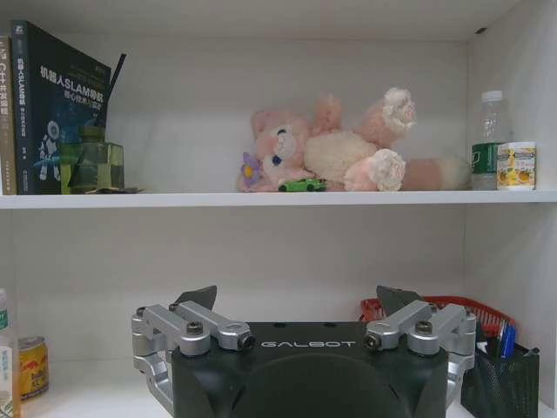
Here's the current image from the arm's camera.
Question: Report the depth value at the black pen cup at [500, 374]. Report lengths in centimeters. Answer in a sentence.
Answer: The camera is separated from the black pen cup at [500, 374] by 48.8 centimeters.

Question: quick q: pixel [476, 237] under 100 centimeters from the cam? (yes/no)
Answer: Yes.

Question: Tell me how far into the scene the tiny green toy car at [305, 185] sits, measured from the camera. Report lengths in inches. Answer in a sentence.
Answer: The distance from the camera to the tiny green toy car at [305, 185] is 21.8 inches.

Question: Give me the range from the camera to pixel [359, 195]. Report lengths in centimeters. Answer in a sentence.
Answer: The estimated depth of pixel [359, 195] from the camera is 49.2 centimeters.

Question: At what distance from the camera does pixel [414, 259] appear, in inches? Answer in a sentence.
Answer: The distance between the lens and pixel [414, 259] is 29.7 inches.

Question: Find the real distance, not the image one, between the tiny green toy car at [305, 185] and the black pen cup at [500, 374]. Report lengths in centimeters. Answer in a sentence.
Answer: The estimated distance from the black pen cup at [500, 374] to the tiny green toy car at [305, 185] is 39.8 centimeters.

